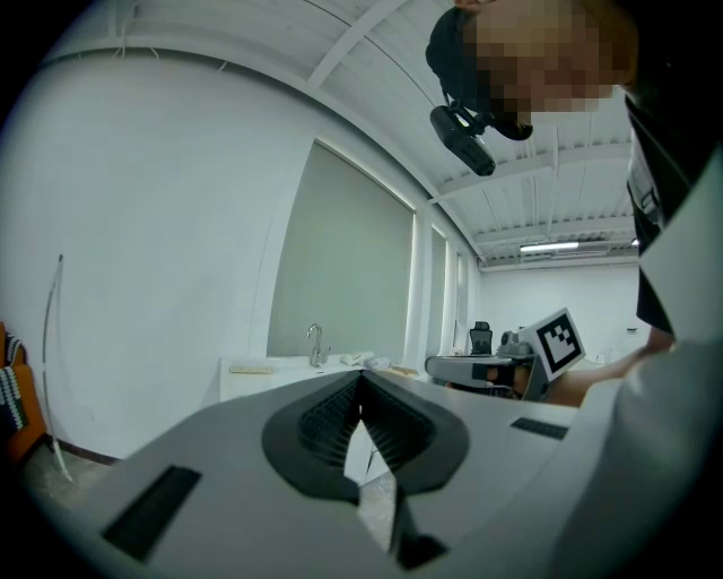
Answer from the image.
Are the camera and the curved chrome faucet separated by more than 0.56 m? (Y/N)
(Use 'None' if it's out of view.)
Y
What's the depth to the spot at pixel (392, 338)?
1.80 m
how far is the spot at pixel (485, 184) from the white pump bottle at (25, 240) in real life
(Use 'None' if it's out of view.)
None
